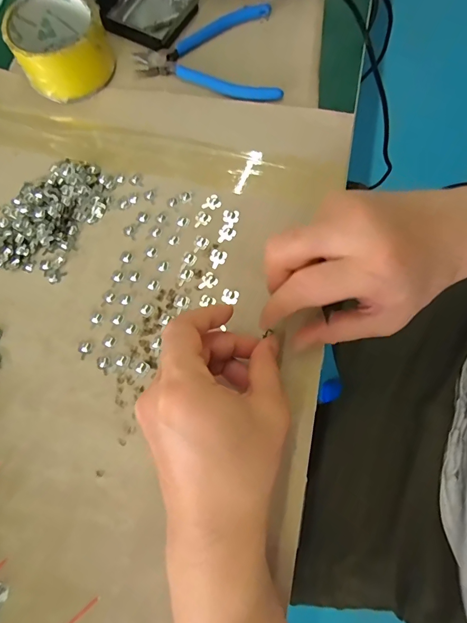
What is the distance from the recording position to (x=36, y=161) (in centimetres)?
35.2

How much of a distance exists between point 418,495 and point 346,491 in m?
0.07

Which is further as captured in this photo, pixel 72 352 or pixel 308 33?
pixel 308 33

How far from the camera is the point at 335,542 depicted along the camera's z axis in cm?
36.6

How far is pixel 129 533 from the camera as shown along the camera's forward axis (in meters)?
0.26

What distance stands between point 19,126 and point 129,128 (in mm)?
108

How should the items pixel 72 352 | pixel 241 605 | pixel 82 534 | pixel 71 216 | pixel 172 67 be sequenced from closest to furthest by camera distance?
pixel 241 605 < pixel 82 534 < pixel 72 352 < pixel 71 216 < pixel 172 67

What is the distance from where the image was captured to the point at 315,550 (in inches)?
14.46

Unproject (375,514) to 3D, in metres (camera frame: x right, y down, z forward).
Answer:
(0.138, 0.196, 0.365)

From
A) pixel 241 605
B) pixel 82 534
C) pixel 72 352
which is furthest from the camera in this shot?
pixel 72 352

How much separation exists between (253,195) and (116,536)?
0.28m

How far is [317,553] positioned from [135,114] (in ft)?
1.50

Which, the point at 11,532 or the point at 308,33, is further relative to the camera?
the point at 308,33

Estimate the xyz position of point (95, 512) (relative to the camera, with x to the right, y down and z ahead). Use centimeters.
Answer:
(-9.7, 14.1, 26.7)

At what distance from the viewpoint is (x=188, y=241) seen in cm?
32.0

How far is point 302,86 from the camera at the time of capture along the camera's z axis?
0.35 m

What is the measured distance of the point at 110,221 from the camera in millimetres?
331

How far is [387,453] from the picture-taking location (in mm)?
390

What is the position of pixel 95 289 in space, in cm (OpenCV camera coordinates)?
(-11.5, -1.9, 31.6)

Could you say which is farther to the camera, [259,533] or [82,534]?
[82,534]

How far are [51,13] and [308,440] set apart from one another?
1.501 feet

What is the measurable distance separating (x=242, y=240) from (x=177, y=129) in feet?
0.43

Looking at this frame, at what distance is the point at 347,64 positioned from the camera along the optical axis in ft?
1.31
